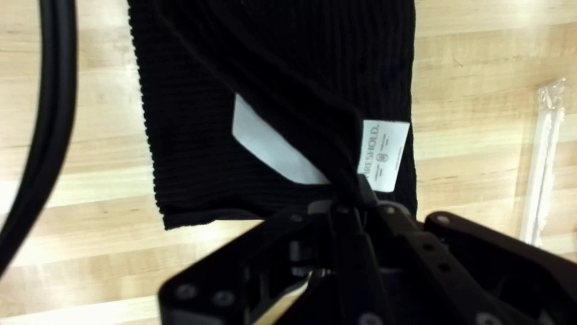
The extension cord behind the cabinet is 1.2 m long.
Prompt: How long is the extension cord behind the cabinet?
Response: 1.2 m

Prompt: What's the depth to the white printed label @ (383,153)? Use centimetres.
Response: 17.1cm.

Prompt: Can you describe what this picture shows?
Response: A black gripper is over a dark ribbed cloth with a white tag, lying on a pale wooden surface with a clear-wrapped strip off to the right.

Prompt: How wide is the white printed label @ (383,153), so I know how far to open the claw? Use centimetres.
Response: 2.1cm.

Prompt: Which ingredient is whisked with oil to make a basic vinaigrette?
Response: Vinegar

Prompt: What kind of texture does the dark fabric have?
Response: Ribbed, with raised lines

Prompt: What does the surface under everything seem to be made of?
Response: Light-coloured wood

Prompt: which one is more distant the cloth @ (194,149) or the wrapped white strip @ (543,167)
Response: The wrapped white strip.

